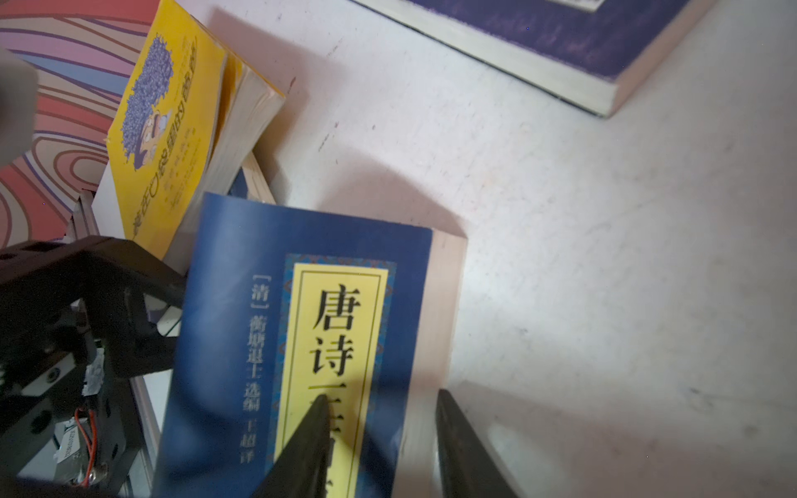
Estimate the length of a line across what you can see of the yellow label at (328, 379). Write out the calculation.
Actual size ≈ 2.6 cm
Edge pixels: (282, 375), (370, 384)
Size in the image = sqrt((370 - 282)^2 + (384 - 375)^2) = 88 px
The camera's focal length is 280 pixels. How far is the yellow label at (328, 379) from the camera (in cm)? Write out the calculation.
Distance from the camera = focal length * actual size / size in the image = 280 * 2.6 / 88 = 8.3 cm
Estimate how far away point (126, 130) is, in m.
0.242
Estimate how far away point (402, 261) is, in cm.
8.8
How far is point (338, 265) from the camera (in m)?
0.082
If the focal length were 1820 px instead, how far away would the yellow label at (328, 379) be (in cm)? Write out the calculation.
Distance from the camera = focal length * actual size / size in the image = 1820 * 2.6 / 88 = 53.8 cm
